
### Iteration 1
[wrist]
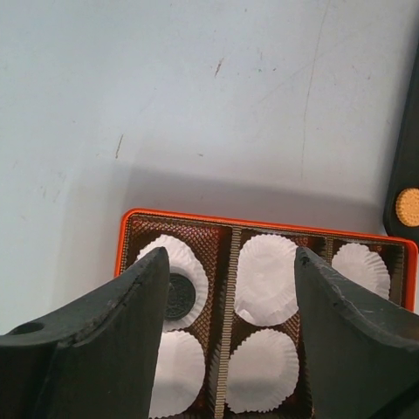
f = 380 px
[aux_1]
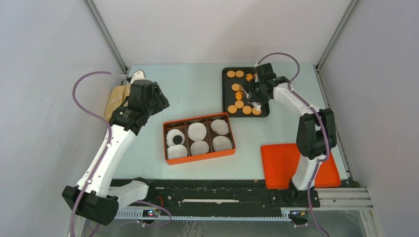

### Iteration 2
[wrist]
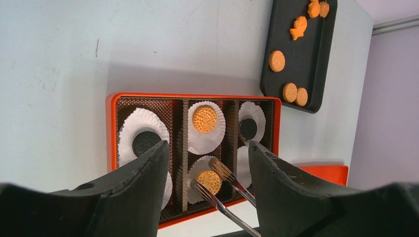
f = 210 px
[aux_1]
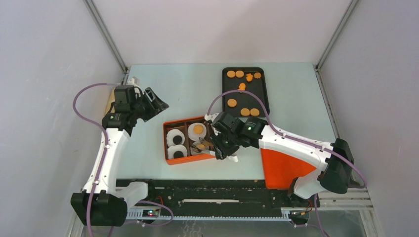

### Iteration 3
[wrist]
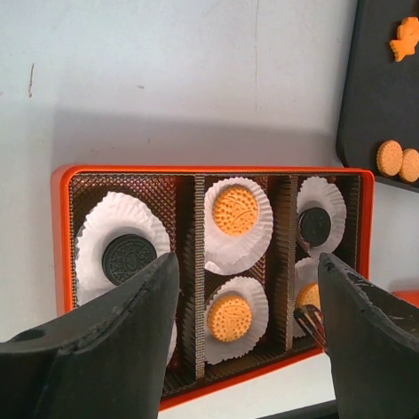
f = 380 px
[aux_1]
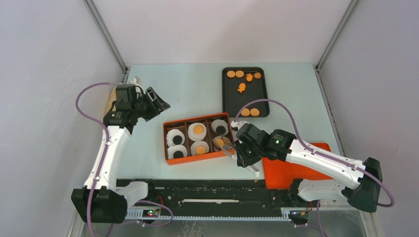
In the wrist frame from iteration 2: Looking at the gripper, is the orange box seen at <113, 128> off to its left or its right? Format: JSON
{"estimate": "left"}
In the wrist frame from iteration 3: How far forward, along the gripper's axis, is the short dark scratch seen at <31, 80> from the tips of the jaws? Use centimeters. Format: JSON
{"estimate_cm": 17.6}
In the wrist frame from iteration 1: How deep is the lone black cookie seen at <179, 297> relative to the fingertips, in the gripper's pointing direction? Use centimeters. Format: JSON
{"estimate_cm": 9.0}
